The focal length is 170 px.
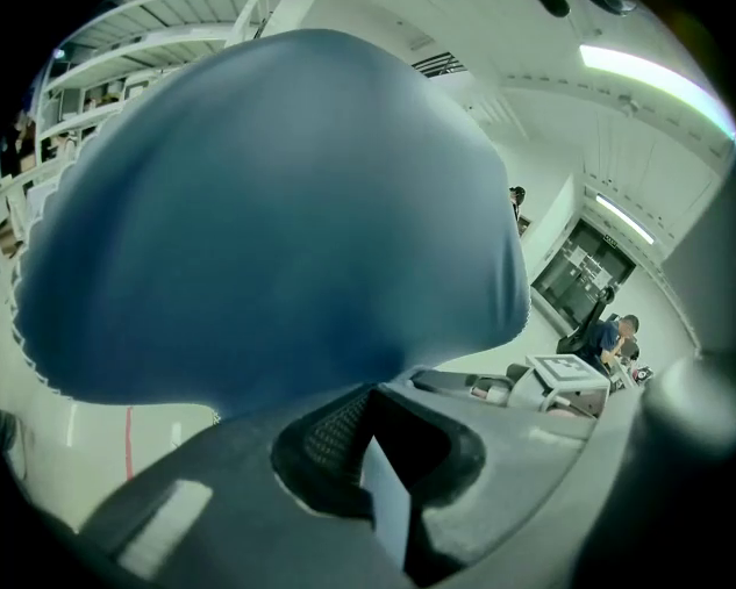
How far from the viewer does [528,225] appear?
76.58 inches

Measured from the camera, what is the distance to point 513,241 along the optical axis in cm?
17.2

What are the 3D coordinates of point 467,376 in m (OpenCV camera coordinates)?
(0.099, 0.082, 0.151)

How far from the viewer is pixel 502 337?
0.225m

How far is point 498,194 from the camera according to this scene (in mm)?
145

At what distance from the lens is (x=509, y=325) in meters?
0.215

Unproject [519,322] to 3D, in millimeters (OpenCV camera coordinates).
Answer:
(223, 41, 209)

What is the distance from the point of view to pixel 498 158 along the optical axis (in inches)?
5.23

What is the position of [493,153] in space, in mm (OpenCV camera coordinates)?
(129, -147, 129)

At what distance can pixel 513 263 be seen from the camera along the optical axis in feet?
0.595

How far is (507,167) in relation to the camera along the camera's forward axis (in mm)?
2117

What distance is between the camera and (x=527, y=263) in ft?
8.229
